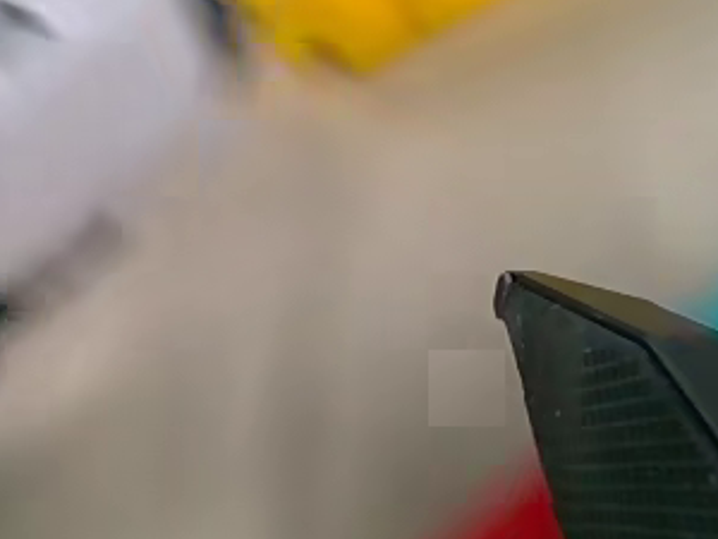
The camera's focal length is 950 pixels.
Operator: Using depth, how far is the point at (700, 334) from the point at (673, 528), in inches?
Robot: Estimated: 0.6in.
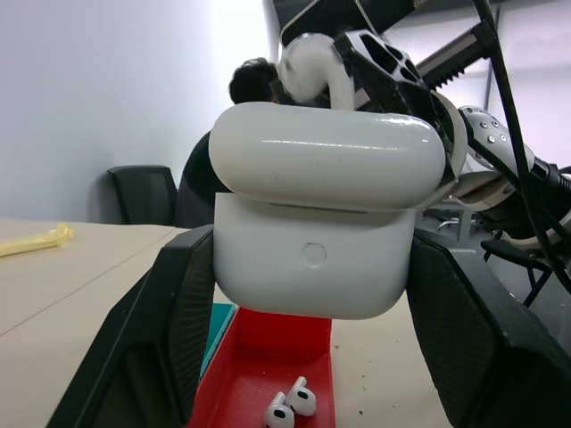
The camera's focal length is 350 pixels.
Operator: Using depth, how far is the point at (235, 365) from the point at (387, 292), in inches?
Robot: Estimated: 8.9in.
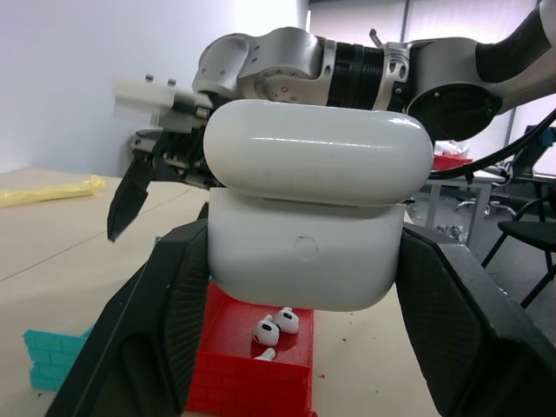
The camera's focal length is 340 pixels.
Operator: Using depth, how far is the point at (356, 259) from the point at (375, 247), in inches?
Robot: Estimated: 0.2in.
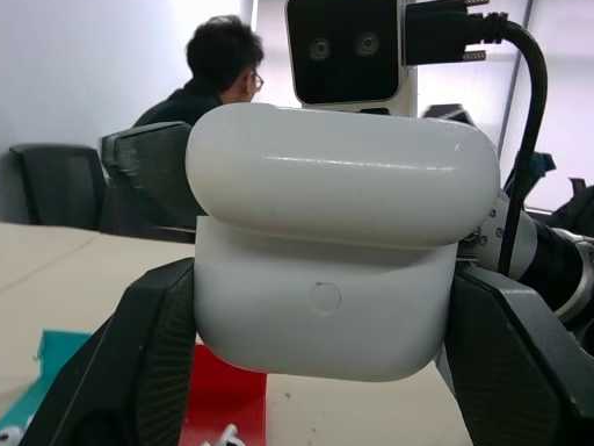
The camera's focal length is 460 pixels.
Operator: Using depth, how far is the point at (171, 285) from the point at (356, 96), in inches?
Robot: Estimated: 4.7in.
